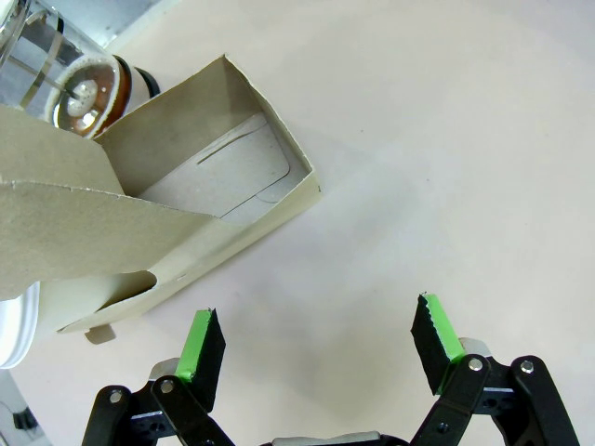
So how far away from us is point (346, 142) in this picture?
approx. 9.4 in
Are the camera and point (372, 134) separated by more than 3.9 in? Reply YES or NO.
YES
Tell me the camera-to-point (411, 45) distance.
approx. 9.3 in
